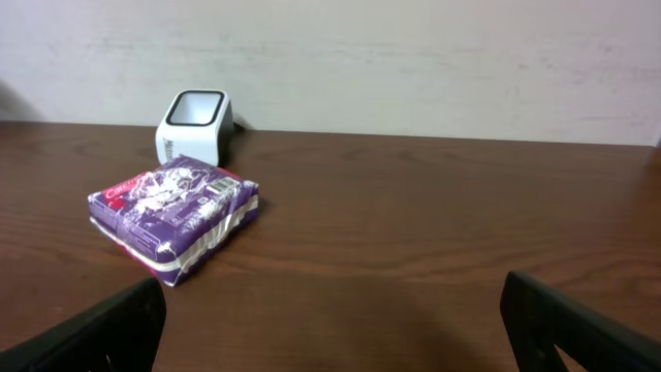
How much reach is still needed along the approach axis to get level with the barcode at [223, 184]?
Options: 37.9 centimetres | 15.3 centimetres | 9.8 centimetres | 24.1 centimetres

24.1 centimetres

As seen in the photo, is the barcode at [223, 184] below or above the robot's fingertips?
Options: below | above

above

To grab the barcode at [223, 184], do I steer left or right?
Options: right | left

left

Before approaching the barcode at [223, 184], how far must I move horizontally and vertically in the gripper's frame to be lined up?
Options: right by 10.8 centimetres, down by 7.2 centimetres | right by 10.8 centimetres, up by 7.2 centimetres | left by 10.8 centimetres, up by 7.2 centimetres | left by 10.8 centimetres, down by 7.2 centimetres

left by 10.8 centimetres, down by 7.2 centimetres

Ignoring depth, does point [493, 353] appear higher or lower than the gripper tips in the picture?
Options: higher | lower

lower

